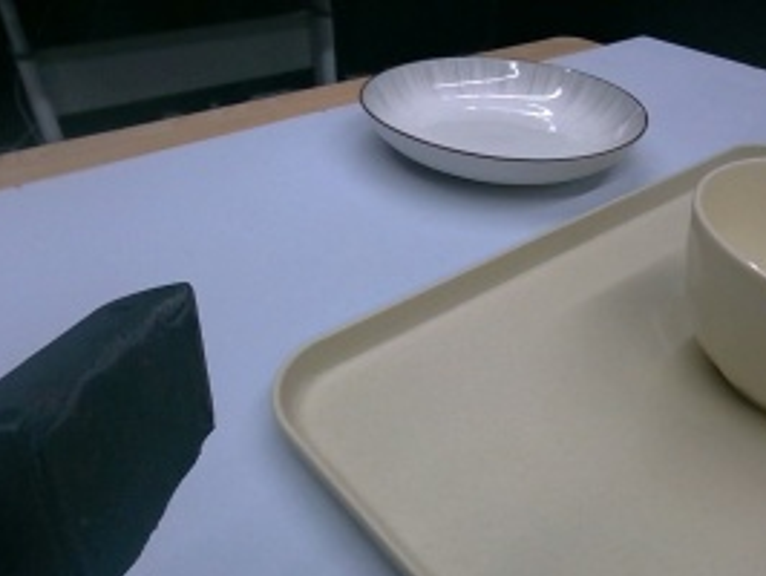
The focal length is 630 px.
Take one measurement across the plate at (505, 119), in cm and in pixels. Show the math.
Actual span ≈ 17.2 cm
Opposite edges: (365, 109), (643, 134)
Span in the image = √((643 − 365)² + (134 − 109)²) = 279 px
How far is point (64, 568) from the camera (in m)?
0.057
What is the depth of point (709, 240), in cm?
20.9
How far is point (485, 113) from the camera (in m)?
0.446
